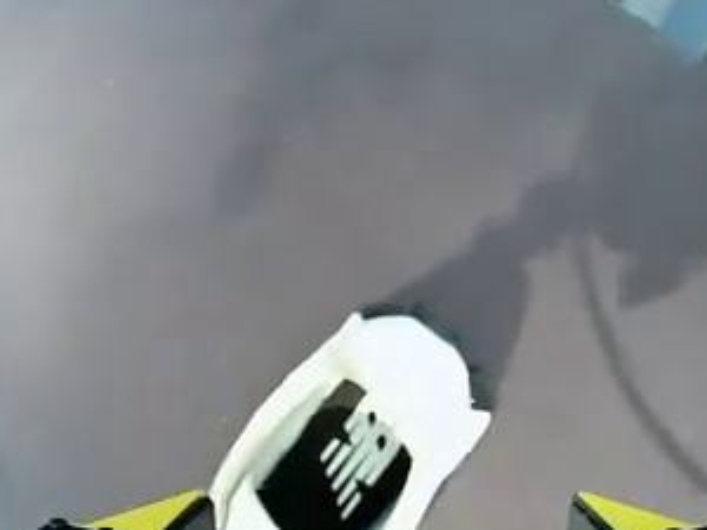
- How far does the camera sit from the point at (618, 123)? (in cm)
- 27.4 centimetres, roughly.
- How far does the camera sit from the point at (486, 182)? (in cm)
- 28.0 centimetres, roughly.
- How far does the camera sit from the point at (382, 236)? (in cm)
- 28.3 centimetres, roughly.
- How far does the camera sit from the point at (147, 427)? (in cm)
- 28.4 centimetres, roughly.
